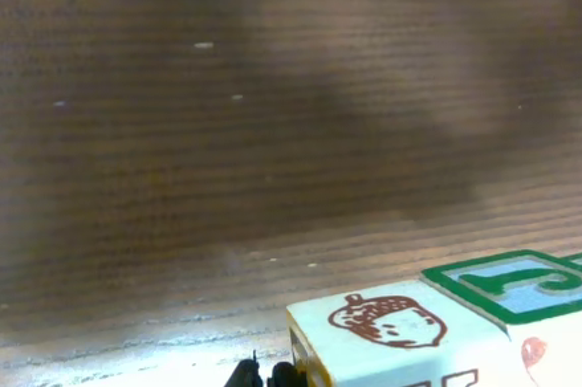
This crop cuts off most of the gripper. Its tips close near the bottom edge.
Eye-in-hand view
Q1. Could you tell me how far to the left or right the whitish block at pixel (570, 314) is from the fingers? No need to be exact.
A1. right: 58 mm

